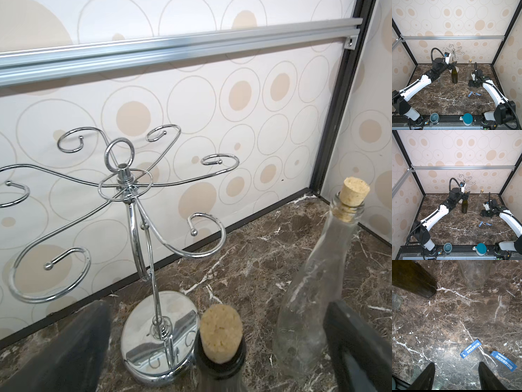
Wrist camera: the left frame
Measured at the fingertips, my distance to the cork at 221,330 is 3 centimeters.
